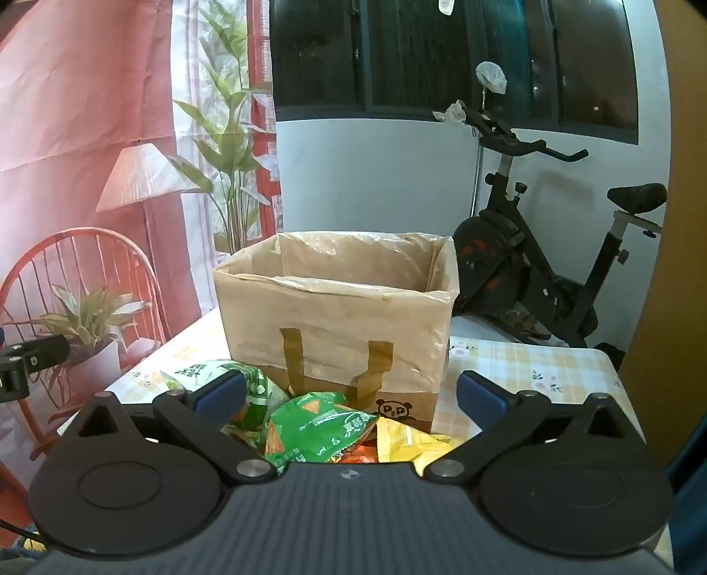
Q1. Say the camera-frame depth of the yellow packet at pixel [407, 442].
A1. Approx. 0.330 m.

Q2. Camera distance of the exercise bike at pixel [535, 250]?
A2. Approx. 1.176 m.

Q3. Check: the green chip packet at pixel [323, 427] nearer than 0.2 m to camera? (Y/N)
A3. N.

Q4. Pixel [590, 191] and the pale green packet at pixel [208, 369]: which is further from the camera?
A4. Pixel [590, 191].

